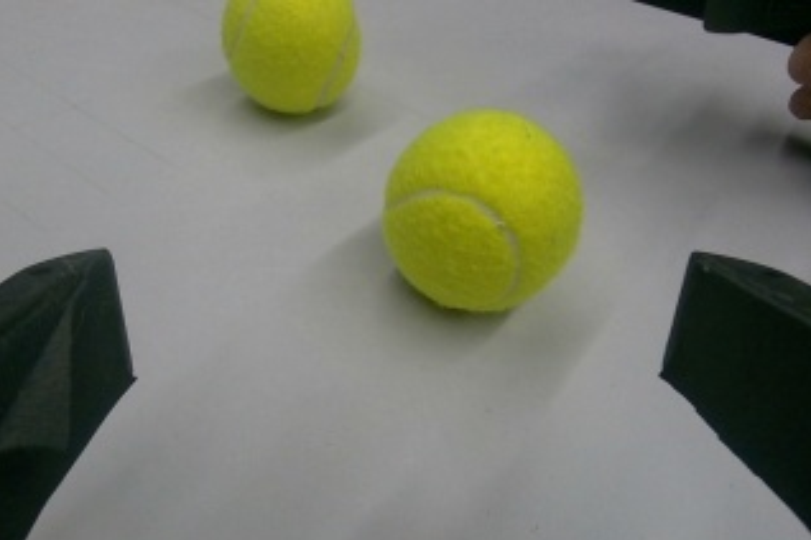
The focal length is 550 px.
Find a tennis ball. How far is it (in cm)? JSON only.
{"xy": [483, 210], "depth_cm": 15.7}
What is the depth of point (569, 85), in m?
0.335
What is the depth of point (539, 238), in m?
0.161
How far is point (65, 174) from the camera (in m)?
0.232
